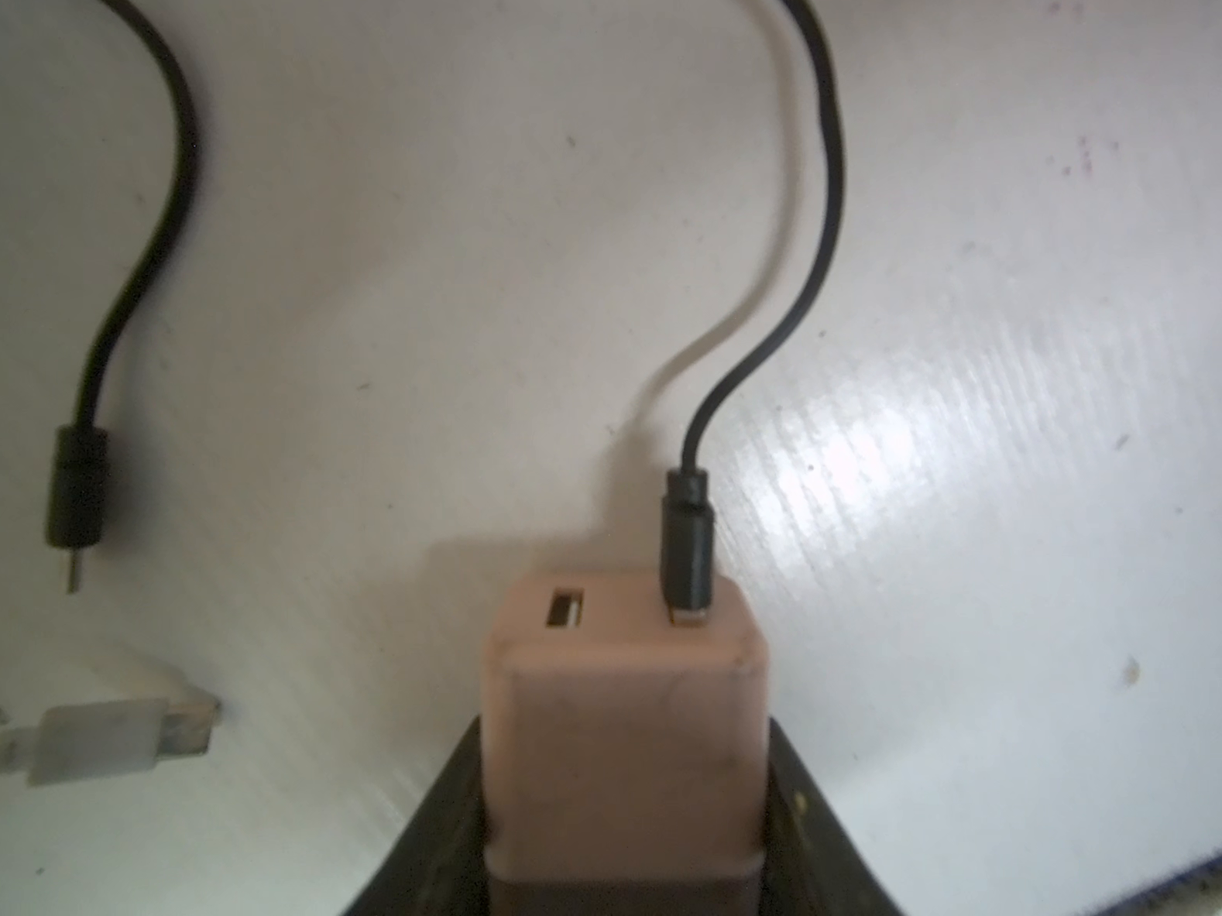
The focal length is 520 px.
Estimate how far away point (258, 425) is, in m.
0.08
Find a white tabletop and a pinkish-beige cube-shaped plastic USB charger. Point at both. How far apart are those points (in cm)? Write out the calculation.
White tabletop: at (1012, 309), depth ≈ 8.2 cm
Pinkish-beige cube-shaped plastic USB charger: at (621, 655), depth ≈ 6.9 cm
Gap in the image plane ≈ 7.7 cm
Depth gap = 8.2 - 6.9 = 1.3 cm
Total distance = √(gap in the image plane² + depth gap²) = √(7.7² + 1.3²) = 7.8 cm
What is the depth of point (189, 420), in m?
0.08
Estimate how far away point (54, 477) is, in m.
0.08
